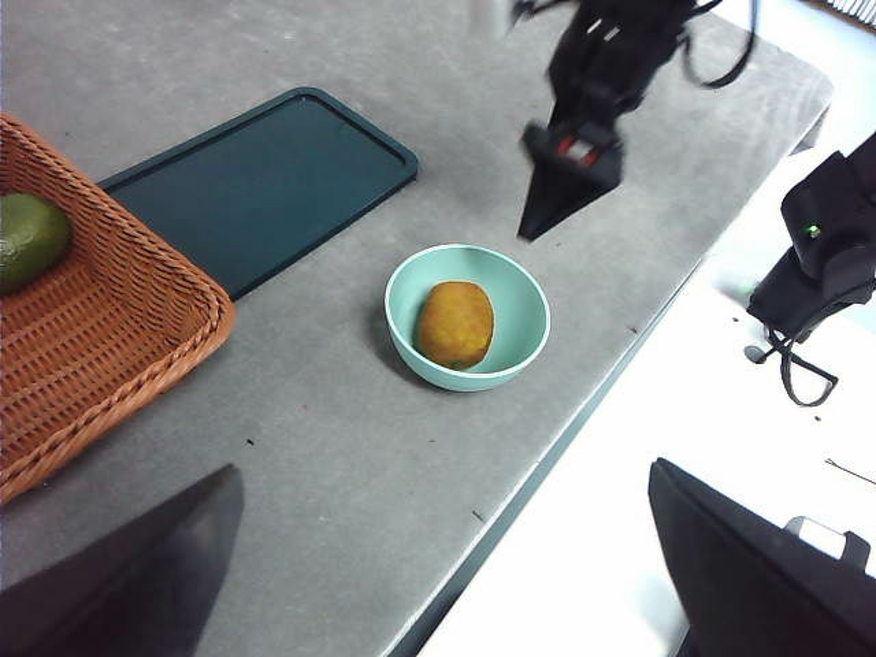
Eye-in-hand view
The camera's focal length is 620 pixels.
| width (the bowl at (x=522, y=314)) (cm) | 11.9 |
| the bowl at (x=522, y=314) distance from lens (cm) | 47.6 |
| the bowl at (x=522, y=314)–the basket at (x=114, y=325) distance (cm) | 29.2 |
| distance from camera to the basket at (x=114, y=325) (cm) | 43.5 |
